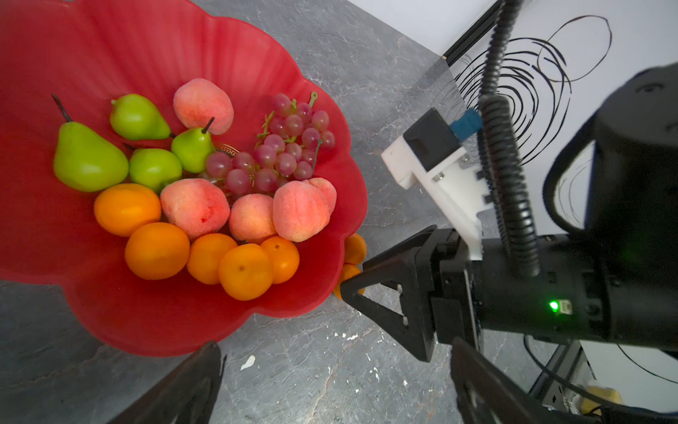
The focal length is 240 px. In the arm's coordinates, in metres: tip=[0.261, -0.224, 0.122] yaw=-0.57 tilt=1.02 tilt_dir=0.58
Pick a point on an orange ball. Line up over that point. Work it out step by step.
Orange ball: at (210, 246)
Going straight down, the gripper lands at: (250, 343)
Error right in the image ≈ -0.044 m
Error up in the image ≈ 0.055 m
Image right, in the arm's axes = (cos(yaw), sin(yaw)) = (cos(-0.57), sin(-0.57)) = (0.842, -0.540)
Image up, in the arm's axes = (-sin(yaw), cos(yaw)) = (0.540, 0.842)
Move = error right × image right + error up × image up = -0.044 × (0.842, -0.540) + 0.055 × (0.540, 0.842) = (-0.007, 0.070) m
Target = tip + move = (0.261, -0.224) + (-0.007, 0.070) = (0.254, -0.154) m
Length of the move = √((-0.007)² + 0.070²) = 0.070 m
Lined up to begin with (within 0.02 m)? 0.070 ≥ 0.02, so no
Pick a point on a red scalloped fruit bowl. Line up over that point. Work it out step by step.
Red scalloped fruit bowl: at (88, 50)
Going straight down, the gripper lands at: (250, 343)
Error right in the image ≈ -0.138 m
Error up in the image ≈ 0.167 m
Image right, in the arm's axes = (cos(yaw), sin(yaw)) = (cos(-0.57), sin(-0.57)) = (0.842, -0.540)
Image up, in the arm's axes = (-sin(yaw), cos(yaw)) = (0.540, 0.842)
Move = error right × image right + error up × image up = -0.138 × (0.842, -0.540) + 0.167 × (0.540, 0.842) = (-0.026, 0.215) m
Target = tip + move = (0.261, -0.224) + (-0.026, 0.215) = (0.235, -0.009) m
Length of the move = √((-0.026)² + 0.215²) = 0.217 m
Lined up to begin with (within 0.02 m)? 0.217 ≥ 0.02, so no
